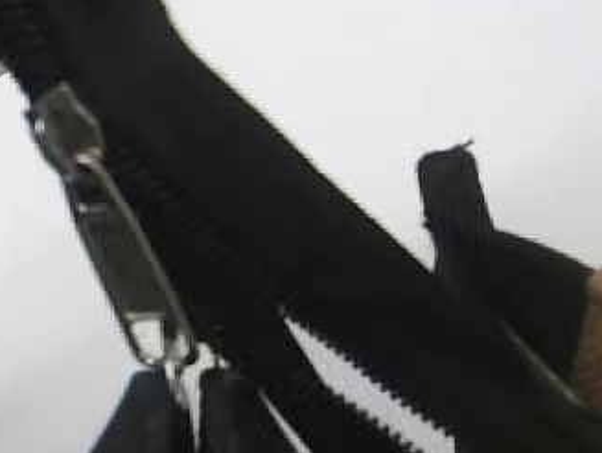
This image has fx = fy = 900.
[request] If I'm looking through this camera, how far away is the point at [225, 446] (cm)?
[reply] approx. 9 centimeters
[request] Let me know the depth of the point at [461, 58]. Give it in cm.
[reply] approx. 45 centimeters
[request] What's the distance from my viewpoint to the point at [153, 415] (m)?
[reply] approx. 0.10 meters
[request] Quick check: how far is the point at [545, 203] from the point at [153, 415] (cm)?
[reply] approx. 29 centimeters
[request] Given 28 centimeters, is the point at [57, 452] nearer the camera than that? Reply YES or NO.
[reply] NO
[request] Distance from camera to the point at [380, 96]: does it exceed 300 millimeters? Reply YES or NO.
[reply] YES
